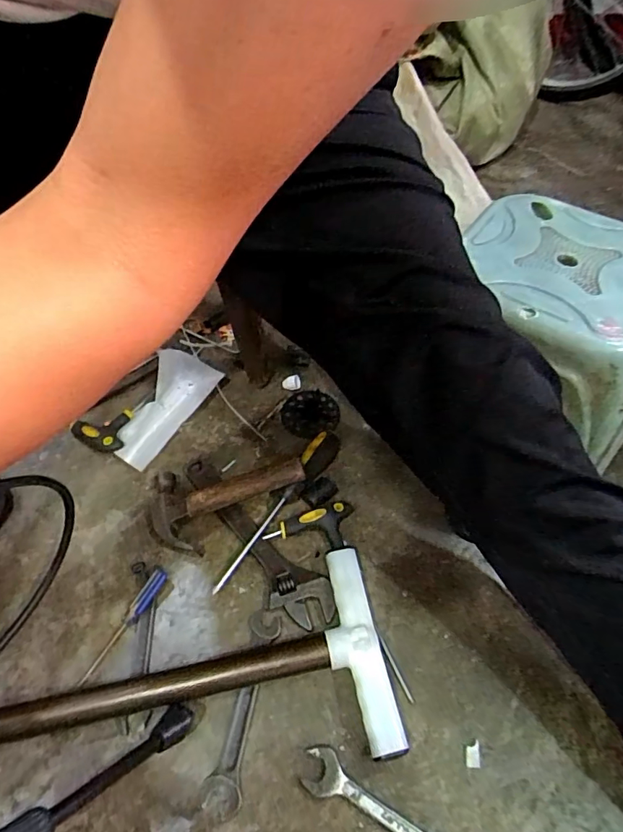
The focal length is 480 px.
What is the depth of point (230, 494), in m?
0.524
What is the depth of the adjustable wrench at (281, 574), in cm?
52.5
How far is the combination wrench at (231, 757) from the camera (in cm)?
43.5
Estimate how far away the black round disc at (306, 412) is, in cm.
63.4
